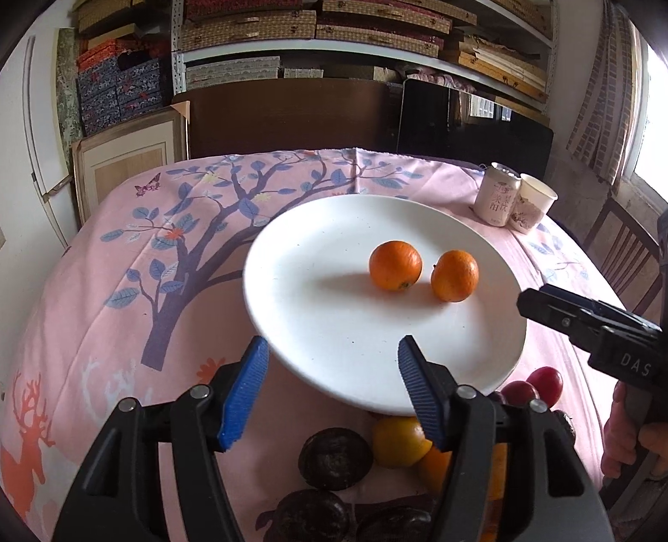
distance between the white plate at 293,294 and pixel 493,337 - 0.179 m.
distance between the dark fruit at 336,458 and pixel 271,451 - 0.045 m.
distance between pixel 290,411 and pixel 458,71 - 1.364 m.
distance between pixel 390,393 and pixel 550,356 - 0.189 m.
